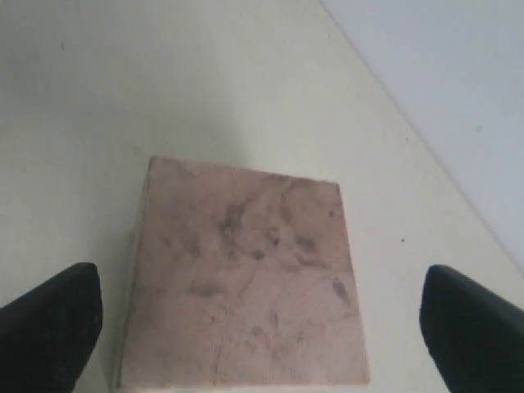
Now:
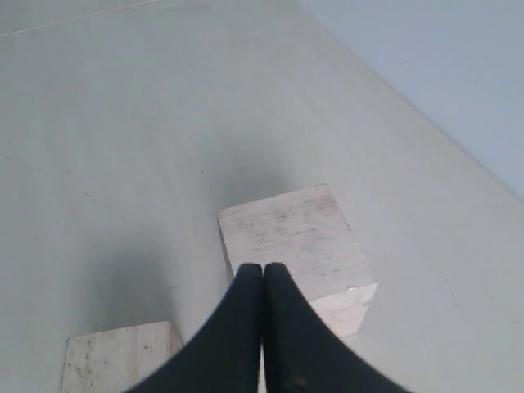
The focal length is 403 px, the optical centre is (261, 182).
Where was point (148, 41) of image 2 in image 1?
out of view
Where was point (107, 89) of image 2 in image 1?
out of view
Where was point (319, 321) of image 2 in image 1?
on the gripper
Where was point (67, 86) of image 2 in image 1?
out of view
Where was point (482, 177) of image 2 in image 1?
[351, 62]
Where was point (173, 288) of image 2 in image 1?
out of view
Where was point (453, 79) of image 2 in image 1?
out of view
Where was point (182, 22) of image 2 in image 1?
out of view
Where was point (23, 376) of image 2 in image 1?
out of view
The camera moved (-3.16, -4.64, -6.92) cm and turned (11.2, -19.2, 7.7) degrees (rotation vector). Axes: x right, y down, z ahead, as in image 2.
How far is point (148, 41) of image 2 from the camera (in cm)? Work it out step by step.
In image 1: out of view, so can't triangulate
Estimated depth ≈ 54.9 cm
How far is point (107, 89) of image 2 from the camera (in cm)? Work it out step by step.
In image 1: out of view, so can't triangulate
Estimated depth ≈ 48.2 cm
